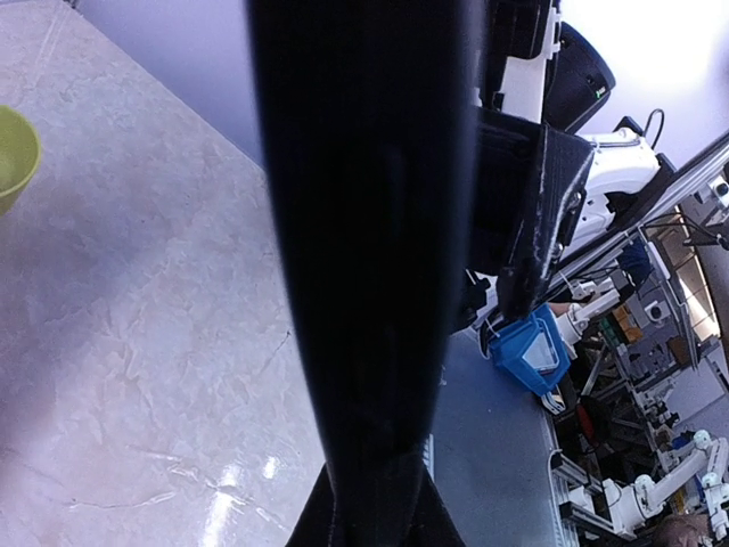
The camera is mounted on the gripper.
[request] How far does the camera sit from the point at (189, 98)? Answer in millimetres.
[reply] 581 millimetres.
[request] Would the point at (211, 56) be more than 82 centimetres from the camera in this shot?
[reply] No.
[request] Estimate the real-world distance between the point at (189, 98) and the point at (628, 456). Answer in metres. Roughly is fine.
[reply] 3.83 metres.
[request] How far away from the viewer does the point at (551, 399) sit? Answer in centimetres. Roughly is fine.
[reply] 79 centimetres.
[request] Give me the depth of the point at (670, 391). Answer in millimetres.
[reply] 2708 millimetres.
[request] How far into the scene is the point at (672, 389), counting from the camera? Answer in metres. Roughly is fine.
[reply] 2.72 metres.
